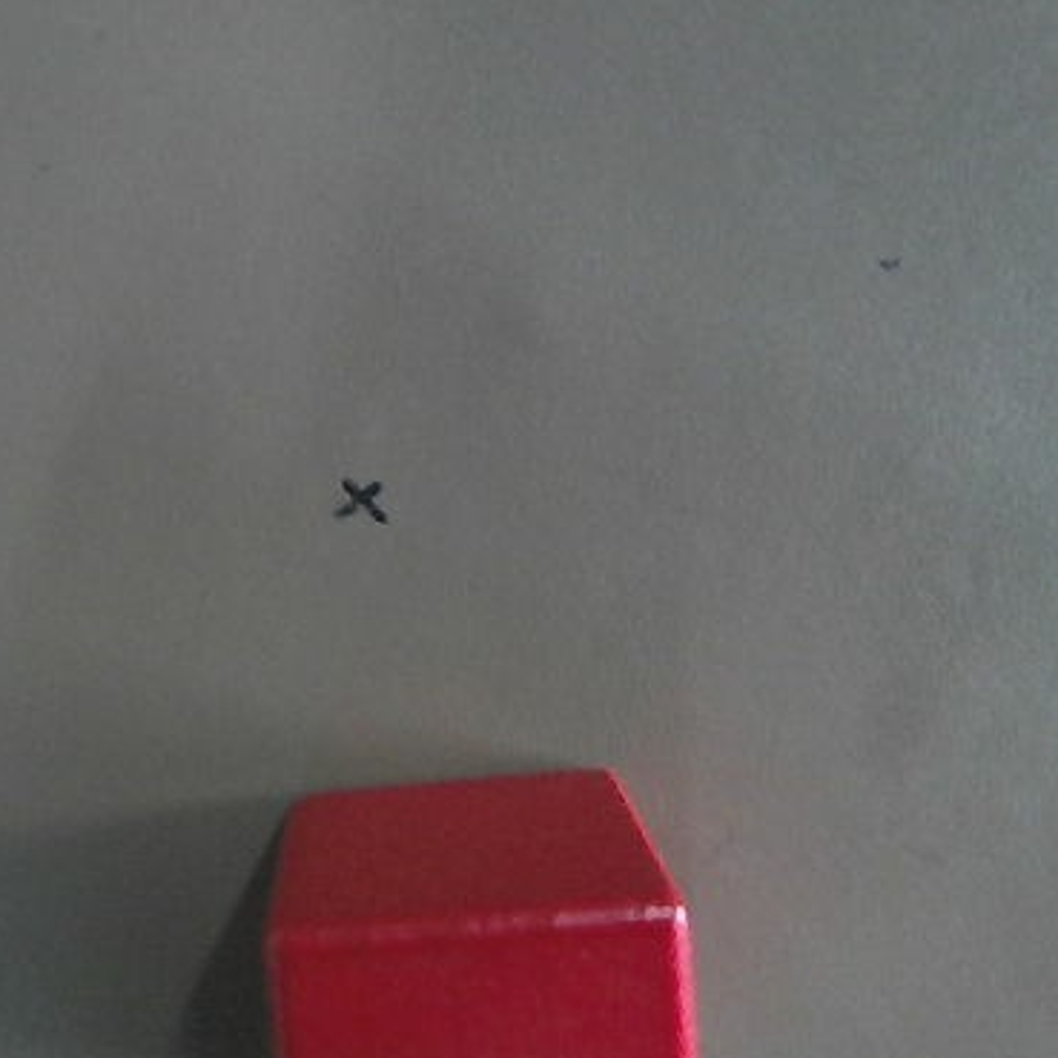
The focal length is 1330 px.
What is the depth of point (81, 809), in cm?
20.6
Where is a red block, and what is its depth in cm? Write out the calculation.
Pixel: (477, 947)
Endpoints: (274, 1007), (688, 977)
Span in pixels = √((688 - 274)² + (1007 - 977)²) = 415 px
True span ≈ 5.0 cm
Distance = focal length · true span / span in pixels = 1330 · 5.0 / 415 = 16.0 cm
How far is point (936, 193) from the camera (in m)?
0.195
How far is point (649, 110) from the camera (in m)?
0.193
